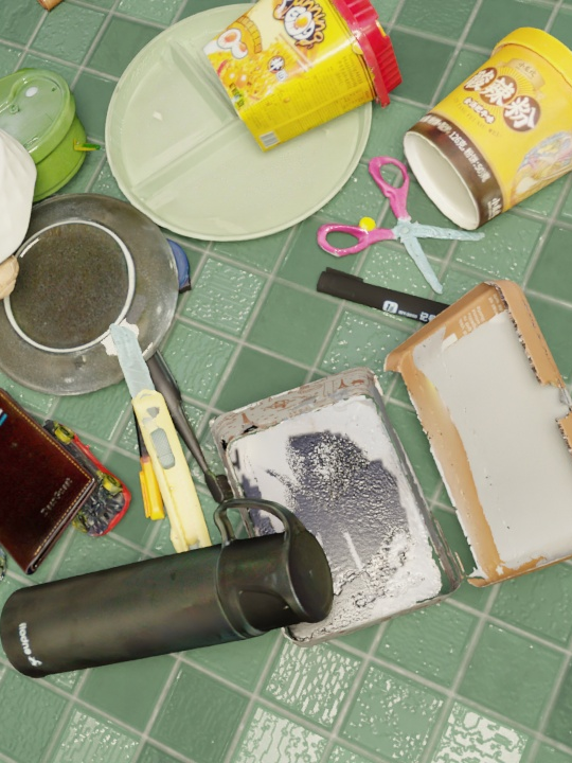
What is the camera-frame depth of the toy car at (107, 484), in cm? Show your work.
Edge pixels: (62, 424), (97, 537)
True size across the line of sight ~ 9.5 cm
Apparent size = sqrt((97 - 62)**2 + (537 - 424)**2) = 118 px
Focal length ~ 970 px
Distance from the camera = focal length * true size / apparent size = 970 * 9.5 / 118 = 78.1 cm
